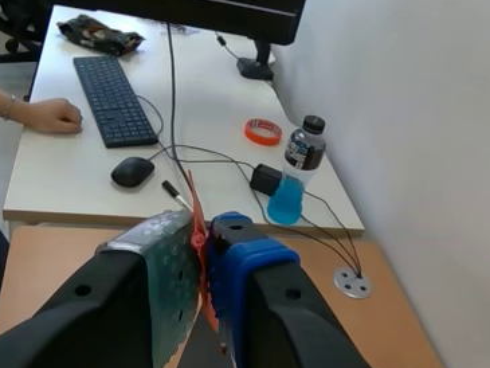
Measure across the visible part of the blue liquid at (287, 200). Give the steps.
Real size ≈ 9.4 cm
Opposite edges: (280, 224), (295, 179)
Apparent size = √((295 - 280)² + (224 - 179)²) = 47 px
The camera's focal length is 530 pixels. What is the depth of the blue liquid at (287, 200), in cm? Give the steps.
Depth = focal length × real size / apparent size = 530 × 9.4 / 47 = 106.0 cm
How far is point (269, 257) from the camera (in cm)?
10.2
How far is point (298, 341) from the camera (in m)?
0.077
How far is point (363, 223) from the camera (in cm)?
114.9
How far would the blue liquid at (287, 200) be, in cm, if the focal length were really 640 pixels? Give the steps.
Depth = focal length × real size / apparent size = 640 × 9.4 / 47 = 128.0 cm
